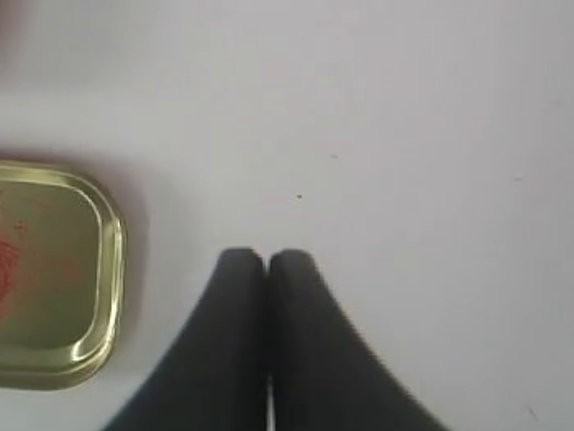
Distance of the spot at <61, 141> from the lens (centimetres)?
28.9 cm
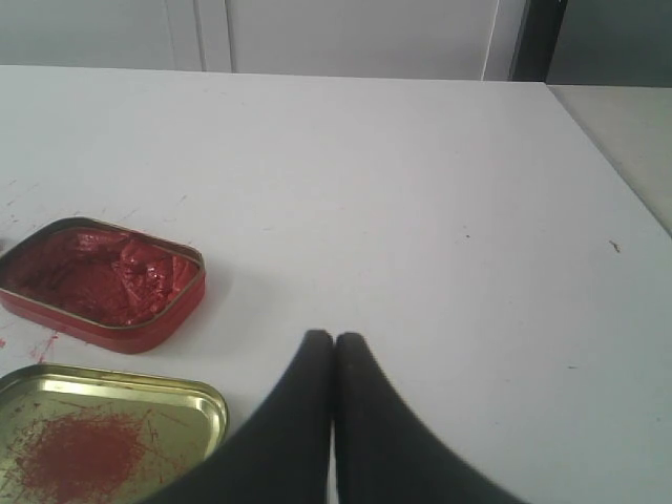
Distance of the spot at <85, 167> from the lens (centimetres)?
48.6 cm
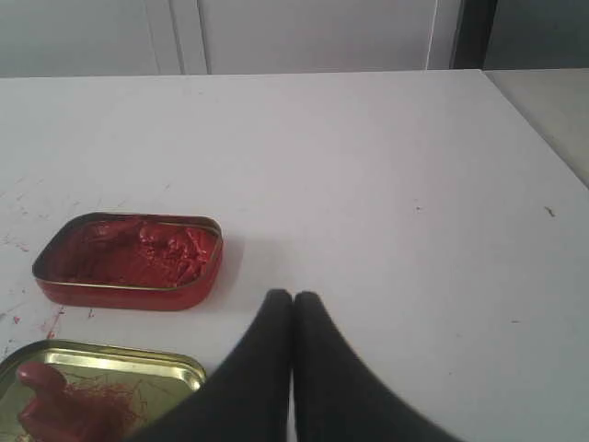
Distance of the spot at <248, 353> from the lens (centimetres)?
8.3 cm
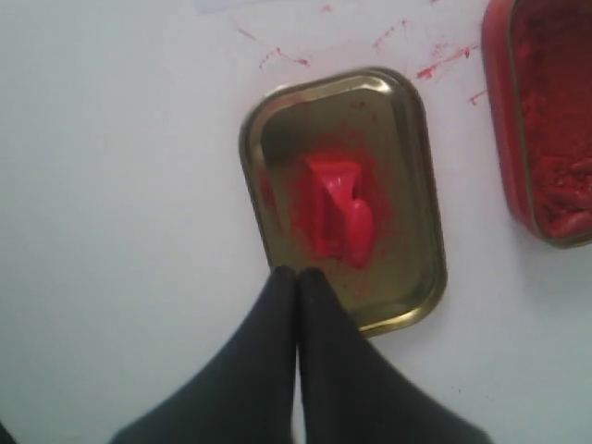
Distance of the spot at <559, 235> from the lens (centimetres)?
23.1 cm
